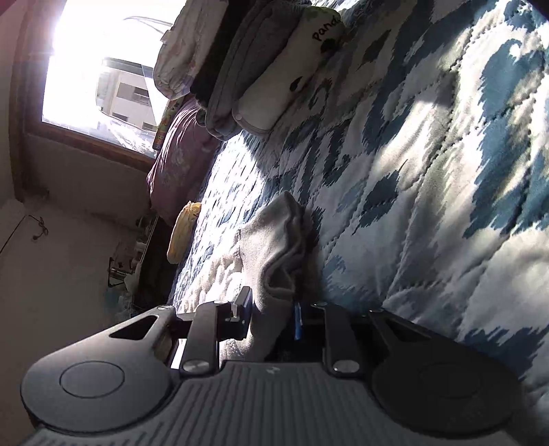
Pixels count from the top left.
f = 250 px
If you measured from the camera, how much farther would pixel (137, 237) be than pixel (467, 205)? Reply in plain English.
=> The depth of pixel (137, 237) exceeds that of pixel (467, 205) by 2.065 metres.
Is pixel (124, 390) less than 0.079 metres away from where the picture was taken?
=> yes
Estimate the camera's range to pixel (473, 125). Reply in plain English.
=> The image puts pixel (473, 125) at a depth of 0.068 metres.
